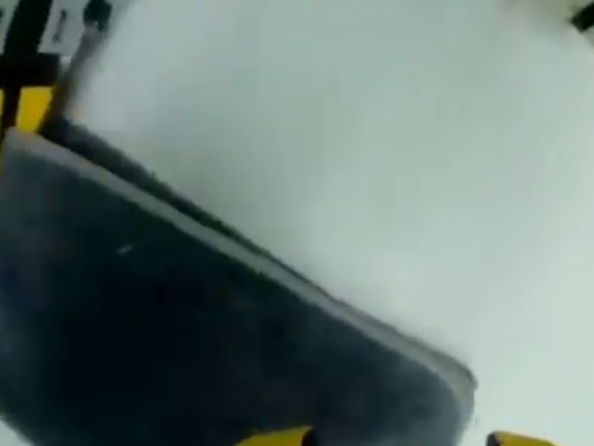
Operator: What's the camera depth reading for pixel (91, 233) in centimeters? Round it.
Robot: 18 centimeters or so.
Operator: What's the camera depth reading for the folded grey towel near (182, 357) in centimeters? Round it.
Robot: 17 centimeters or so.
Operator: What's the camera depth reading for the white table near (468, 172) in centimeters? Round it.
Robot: 23 centimeters or so.
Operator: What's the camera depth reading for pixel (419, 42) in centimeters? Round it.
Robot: 25 centimeters or so.
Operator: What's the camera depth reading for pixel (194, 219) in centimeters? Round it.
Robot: 21 centimeters or so.
